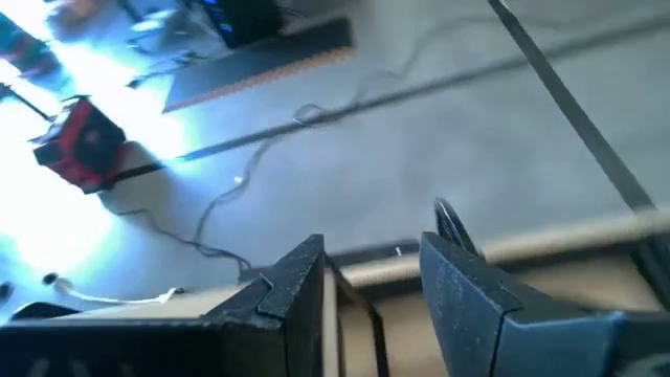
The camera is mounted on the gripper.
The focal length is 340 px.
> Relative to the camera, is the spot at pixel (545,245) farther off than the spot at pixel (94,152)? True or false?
False
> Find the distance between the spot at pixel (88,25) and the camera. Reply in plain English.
Roughly 13.3 feet from the viewpoint.
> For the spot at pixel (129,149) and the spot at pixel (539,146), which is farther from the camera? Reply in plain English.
I think the spot at pixel (129,149).
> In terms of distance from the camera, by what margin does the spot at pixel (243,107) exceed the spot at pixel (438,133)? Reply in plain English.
My estimate is 2.0 feet.
